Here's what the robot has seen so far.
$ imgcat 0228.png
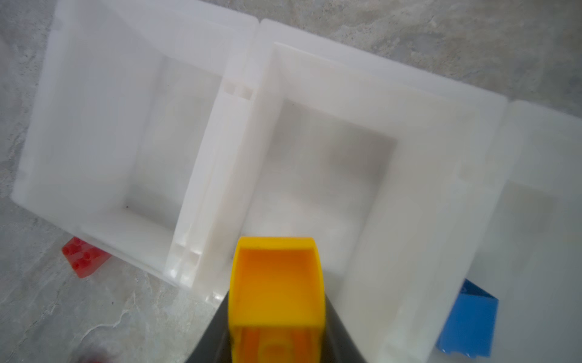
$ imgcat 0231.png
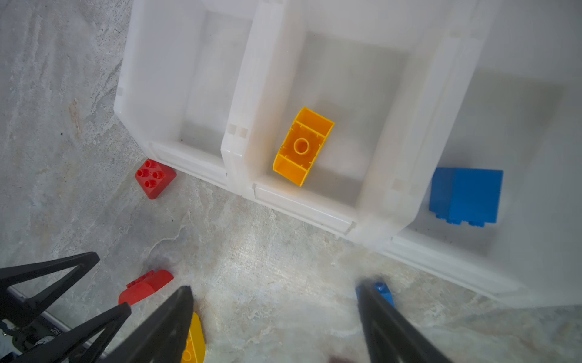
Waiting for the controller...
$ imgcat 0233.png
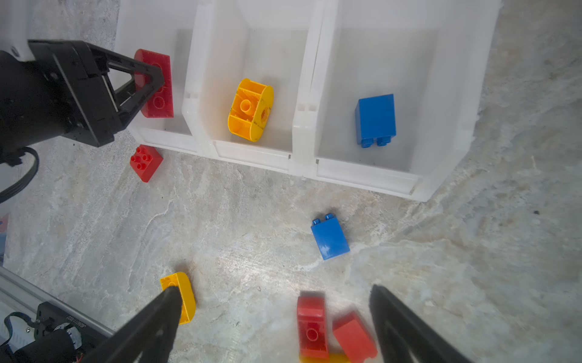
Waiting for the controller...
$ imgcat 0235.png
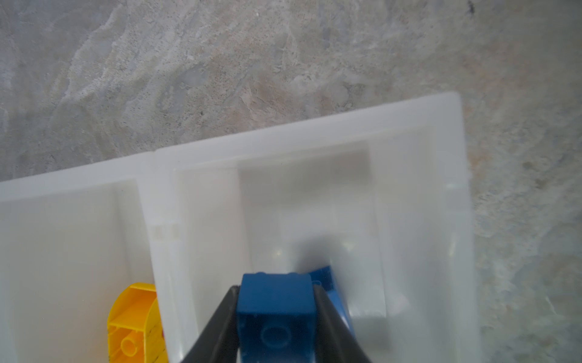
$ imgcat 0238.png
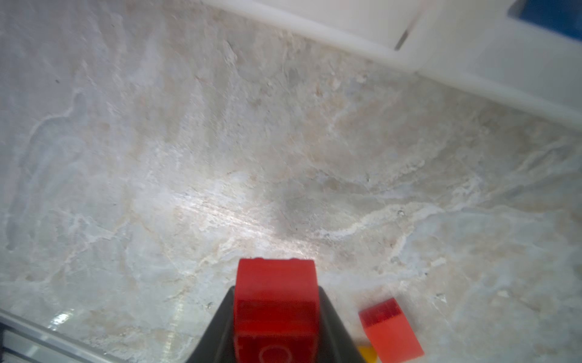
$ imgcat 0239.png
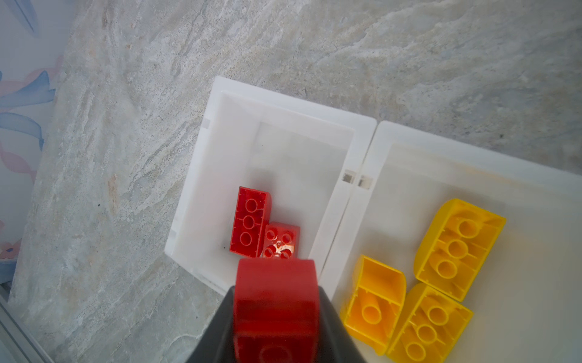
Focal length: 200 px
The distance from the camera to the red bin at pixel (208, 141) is 16.2 centimeters.
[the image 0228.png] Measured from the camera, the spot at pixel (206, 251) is 11.4 centimeters away.
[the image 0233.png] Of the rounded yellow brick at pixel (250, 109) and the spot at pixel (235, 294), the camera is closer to the rounded yellow brick at pixel (250, 109).
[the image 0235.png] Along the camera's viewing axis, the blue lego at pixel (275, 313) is 7.8 centimeters out.
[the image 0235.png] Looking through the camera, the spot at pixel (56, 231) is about 14.1 centimeters away.
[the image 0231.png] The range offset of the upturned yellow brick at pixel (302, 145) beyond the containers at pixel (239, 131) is 2.6 centimeters.
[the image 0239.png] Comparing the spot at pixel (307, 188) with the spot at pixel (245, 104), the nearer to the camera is the spot at pixel (245, 104).
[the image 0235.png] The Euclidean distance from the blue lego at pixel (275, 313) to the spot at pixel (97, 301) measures 16.9 centimeters.
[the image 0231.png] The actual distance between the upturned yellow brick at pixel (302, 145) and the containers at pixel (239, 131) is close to 5.7 centimeters.
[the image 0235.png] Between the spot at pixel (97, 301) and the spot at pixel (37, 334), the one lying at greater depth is the spot at pixel (97, 301).
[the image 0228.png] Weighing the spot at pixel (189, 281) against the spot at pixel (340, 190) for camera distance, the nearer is the spot at pixel (189, 281).
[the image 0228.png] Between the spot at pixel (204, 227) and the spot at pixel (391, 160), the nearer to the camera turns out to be the spot at pixel (204, 227).
